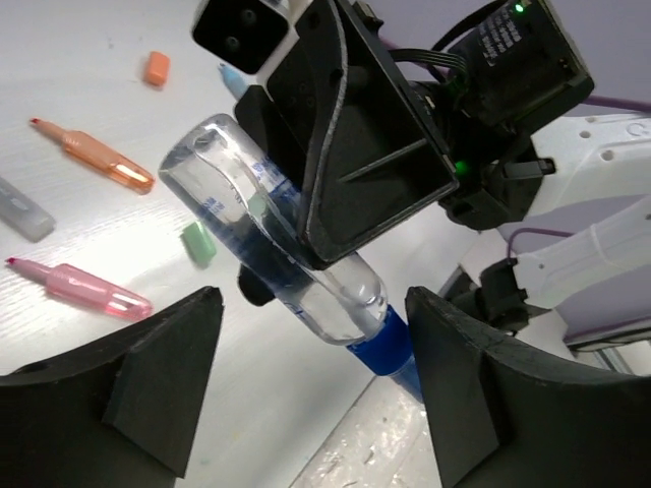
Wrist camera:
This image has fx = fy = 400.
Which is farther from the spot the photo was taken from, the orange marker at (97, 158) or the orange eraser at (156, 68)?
orange eraser
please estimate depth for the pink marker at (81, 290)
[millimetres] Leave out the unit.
331
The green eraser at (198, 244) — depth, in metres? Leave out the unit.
0.412
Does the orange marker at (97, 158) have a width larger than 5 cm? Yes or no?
no
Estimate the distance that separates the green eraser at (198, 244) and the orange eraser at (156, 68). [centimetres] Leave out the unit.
22.8
